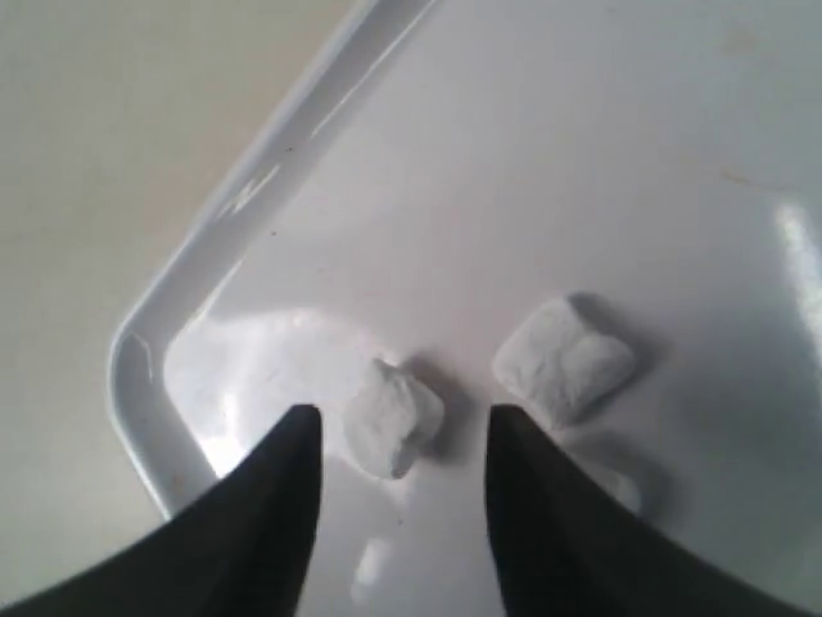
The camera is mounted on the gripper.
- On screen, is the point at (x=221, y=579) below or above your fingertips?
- below
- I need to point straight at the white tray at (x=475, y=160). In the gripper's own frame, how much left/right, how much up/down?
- right: 2.1 centimeters, up: 4.2 centimeters
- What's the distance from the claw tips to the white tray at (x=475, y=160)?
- roughly 9.0 centimeters
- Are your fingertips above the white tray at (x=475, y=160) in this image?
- no
